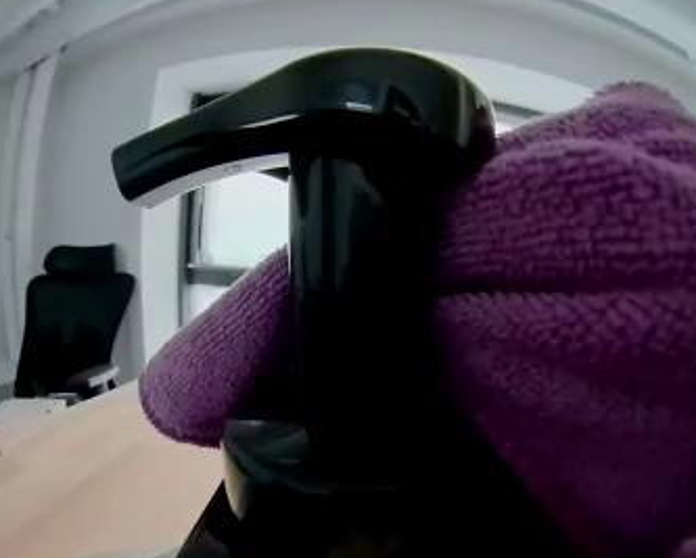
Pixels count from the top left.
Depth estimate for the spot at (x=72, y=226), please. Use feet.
4.2 feet
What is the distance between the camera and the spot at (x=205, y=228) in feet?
5.1 feet
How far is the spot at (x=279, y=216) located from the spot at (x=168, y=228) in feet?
1.7 feet
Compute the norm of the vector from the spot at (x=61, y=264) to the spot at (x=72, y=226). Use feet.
0.9 feet
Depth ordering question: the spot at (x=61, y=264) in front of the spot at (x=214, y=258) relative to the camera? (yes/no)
yes
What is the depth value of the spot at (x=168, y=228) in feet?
4.5 feet
